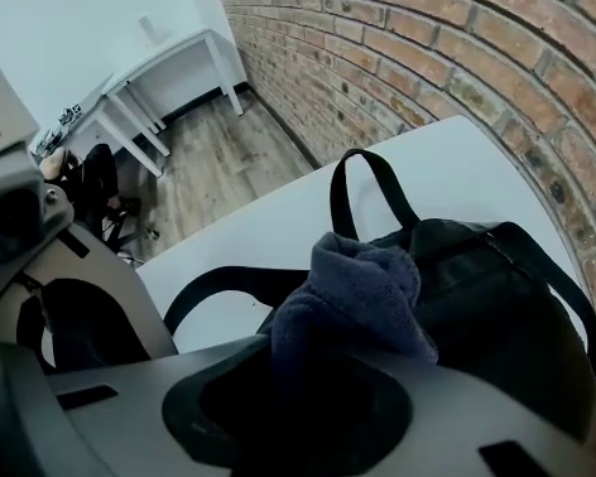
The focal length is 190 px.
what is distance between the point at <239, 172> and the point at <172, 255>
[centimeters] Number only.
115.4
Tell which is farther away: the point at <172, 255> or the point at <153, 153>.
point at <153, 153>
Which lies at the greater depth: the point at <286, 207> or the point at <385, 73>?
point at <385, 73>
Check if the point at <248, 124> is closer to camera than the point at <280, 184>. (yes/no)
No
the camera and the point at <239, 172> more than 300 centimeters apart? (yes/no)
No
